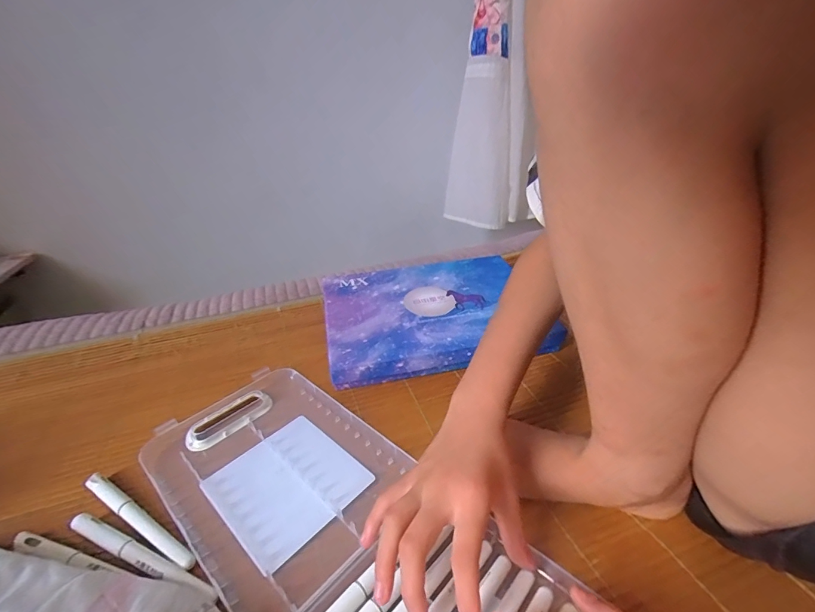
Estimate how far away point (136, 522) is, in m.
0.290
